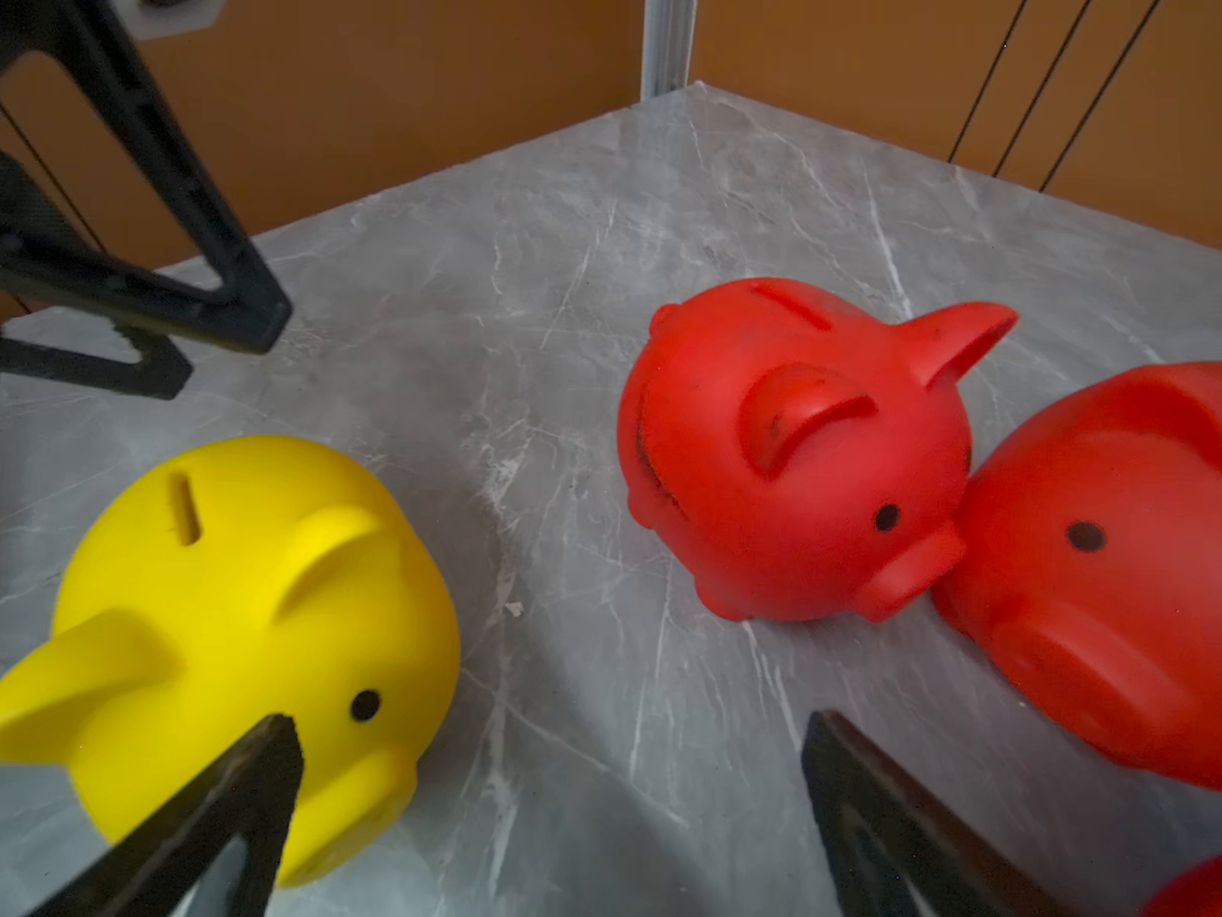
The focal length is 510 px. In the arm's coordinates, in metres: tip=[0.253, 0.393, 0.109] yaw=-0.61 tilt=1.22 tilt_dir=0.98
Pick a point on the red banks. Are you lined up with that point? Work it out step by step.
Red banks: pixel (795, 452)
Going straight down, the gripper lands at: (573, 836)
Error right in the picture ≈ 0.064 m
Error up in the picture ≈ 0.065 m
Picture right, in the arm's axes = (cos(yaw), sin(yaw)) = (cos(-0.61), sin(-0.61)) = (0.820, -0.573)
Picture up, in the arm's axes = (-sin(yaw), cos(yaw)) = (0.573, 0.820)
Move = error right × picture right + error up × picture up = 0.064 × (0.820, -0.573) + 0.065 × (0.573, 0.820) = (0.090, 0.017) m
New position = tip + move = (0.253, 0.393) + (0.090, 0.017) = (0.343, 0.410) m
Distance to move = √(0.090² + 0.017²) = 0.092 m
Lined up (within 0.02 m)? 0.092 ≥ 0.02, so no
